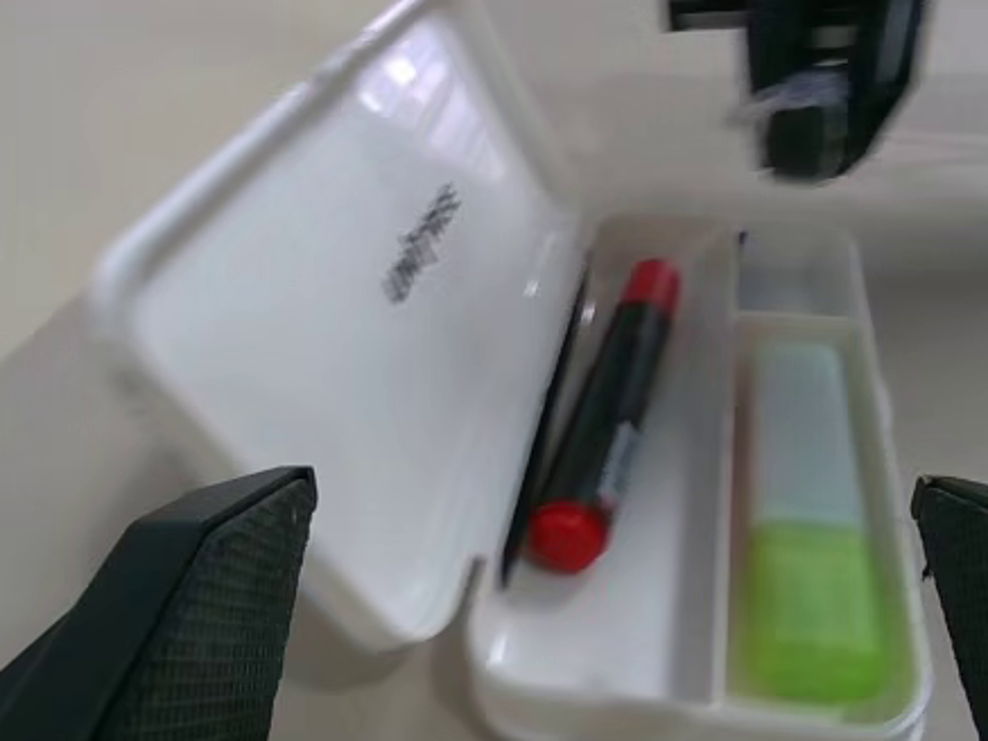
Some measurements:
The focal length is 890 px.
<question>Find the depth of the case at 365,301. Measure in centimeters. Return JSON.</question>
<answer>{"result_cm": 18.8}</answer>
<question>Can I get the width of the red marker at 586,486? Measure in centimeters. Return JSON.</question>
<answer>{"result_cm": 1.7}</answer>
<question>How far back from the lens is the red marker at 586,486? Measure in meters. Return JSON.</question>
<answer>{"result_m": 0.201}</answer>
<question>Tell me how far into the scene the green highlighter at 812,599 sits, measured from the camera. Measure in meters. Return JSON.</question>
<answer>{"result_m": 0.176}</answer>
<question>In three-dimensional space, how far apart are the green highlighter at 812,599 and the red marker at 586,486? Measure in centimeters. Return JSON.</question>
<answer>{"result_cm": 5.5}</answer>
